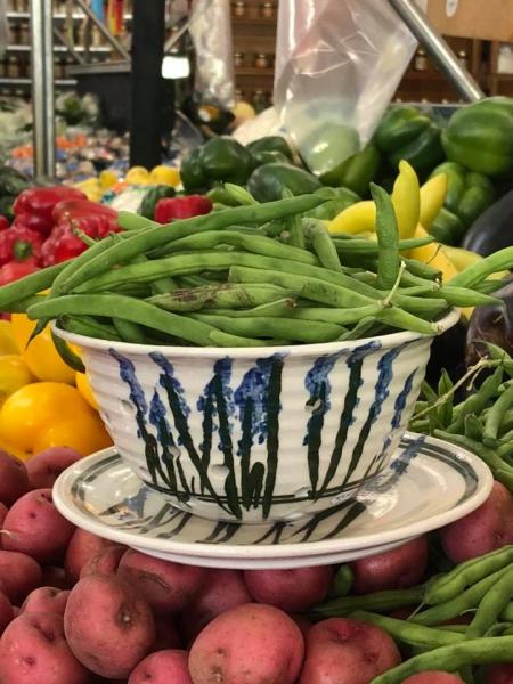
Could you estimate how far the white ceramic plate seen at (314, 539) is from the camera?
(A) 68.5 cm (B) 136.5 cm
(A) 68.5 cm
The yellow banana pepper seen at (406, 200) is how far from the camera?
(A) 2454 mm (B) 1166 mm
(B) 1166 mm
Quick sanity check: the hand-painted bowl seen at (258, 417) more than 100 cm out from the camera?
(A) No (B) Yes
(A) No
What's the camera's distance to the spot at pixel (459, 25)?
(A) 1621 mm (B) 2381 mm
(A) 1621 mm
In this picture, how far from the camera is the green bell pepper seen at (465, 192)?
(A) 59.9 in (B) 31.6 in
(A) 59.9 in
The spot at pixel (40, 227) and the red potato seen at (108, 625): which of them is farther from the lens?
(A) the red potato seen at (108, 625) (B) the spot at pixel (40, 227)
(B) the spot at pixel (40, 227)
